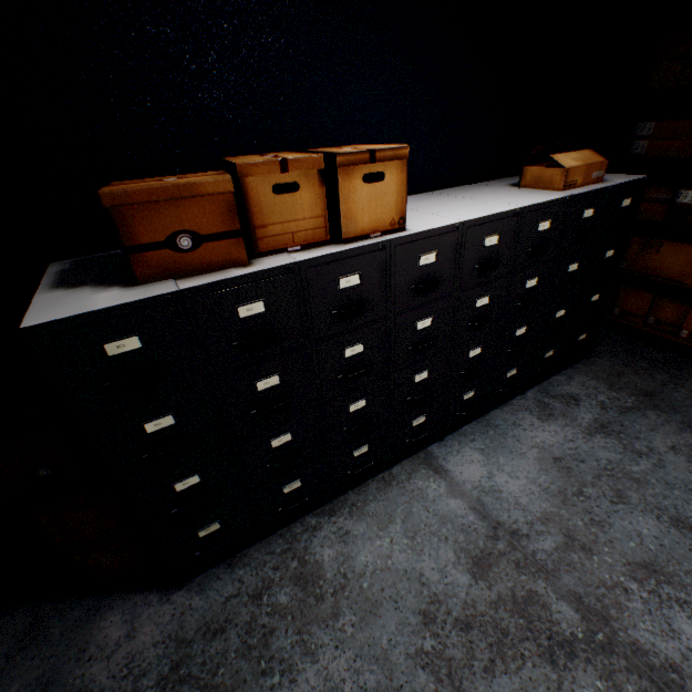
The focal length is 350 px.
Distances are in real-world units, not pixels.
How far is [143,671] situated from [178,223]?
167cm

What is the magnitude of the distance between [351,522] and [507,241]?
5.30ft

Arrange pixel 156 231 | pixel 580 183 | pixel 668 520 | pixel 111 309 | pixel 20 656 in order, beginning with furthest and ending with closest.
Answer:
pixel 580 183, pixel 668 520, pixel 20 656, pixel 156 231, pixel 111 309

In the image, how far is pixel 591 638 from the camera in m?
1.36

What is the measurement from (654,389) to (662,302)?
85 cm

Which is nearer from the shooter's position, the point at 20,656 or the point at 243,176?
the point at 243,176

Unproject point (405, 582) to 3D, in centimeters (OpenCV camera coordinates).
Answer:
(26, 104, 156)

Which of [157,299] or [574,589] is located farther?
[574,589]

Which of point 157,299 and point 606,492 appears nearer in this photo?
point 157,299

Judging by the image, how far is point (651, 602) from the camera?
144 cm

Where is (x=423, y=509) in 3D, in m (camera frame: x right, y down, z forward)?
(0.40, 0.85, 1.85)

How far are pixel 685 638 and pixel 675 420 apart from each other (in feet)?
4.52

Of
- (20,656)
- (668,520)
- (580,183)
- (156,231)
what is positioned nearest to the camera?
(156,231)

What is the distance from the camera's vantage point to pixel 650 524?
171 centimetres

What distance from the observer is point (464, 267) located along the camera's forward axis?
167 centimetres

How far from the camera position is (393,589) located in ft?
5.06

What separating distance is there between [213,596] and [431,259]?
1.77 metres

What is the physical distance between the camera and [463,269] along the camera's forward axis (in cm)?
168

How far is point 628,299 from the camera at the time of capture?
3.05 m

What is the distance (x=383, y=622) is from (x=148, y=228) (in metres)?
1.70

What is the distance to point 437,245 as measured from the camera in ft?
5.01

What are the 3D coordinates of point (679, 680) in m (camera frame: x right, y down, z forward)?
(1.17, 1.17, 1.24)

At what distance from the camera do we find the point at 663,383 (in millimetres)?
2555
